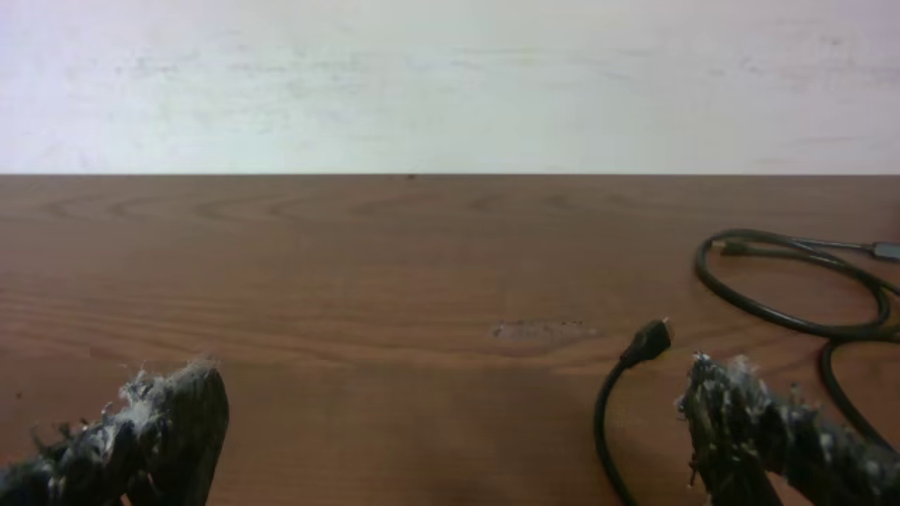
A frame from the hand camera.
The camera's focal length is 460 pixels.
Input: Can you tell me the distance from the gripper's fingers to the plug at <651, 342> in inches? Round it. Digits only.
Output: 11
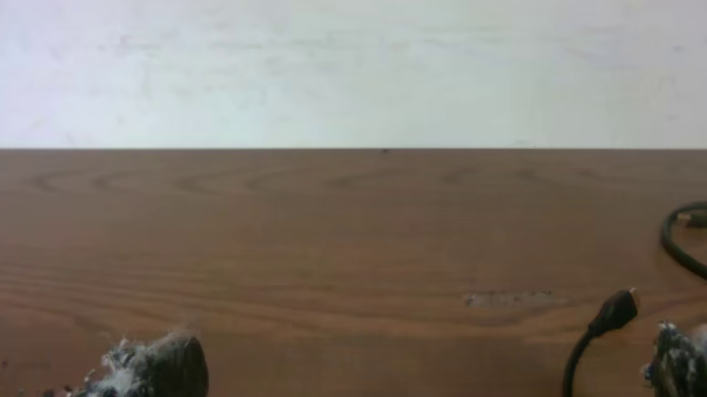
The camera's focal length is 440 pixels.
Input: Can you tell me the distance from the gripper's fingers to the plug at <618, 311> in inches? Round it. Digits only.
Output: 11
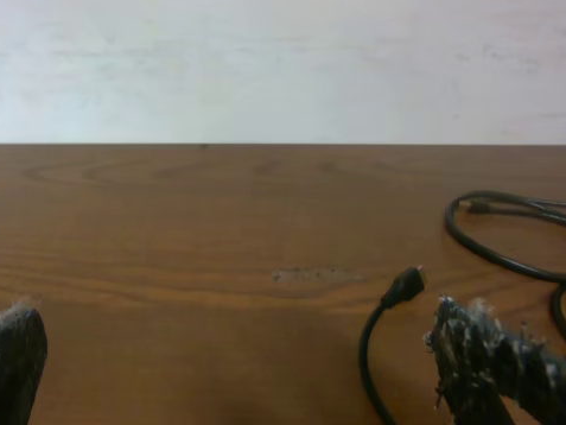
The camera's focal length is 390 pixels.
Input: Can you tell me the distance from the gripper's fingers to the plug at <408, 284> in inches? Round it. Digits only.
Output: 11
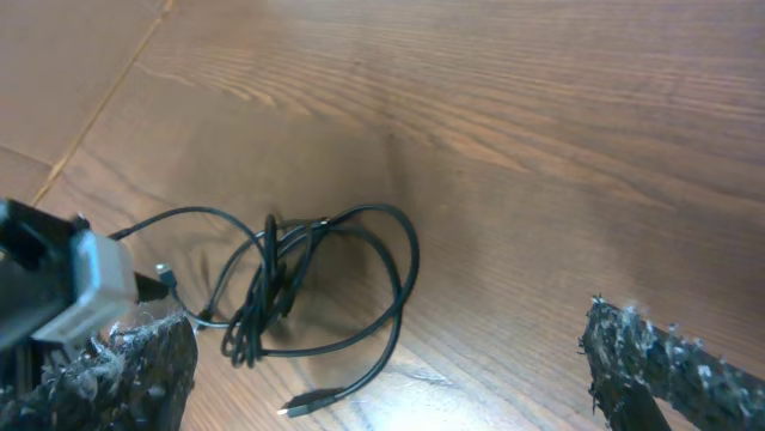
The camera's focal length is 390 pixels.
Input: Can you tell me the distance from the gripper's fingers to the small plug at <306, 402> in inches? Round it. Digits only.
Output: 11
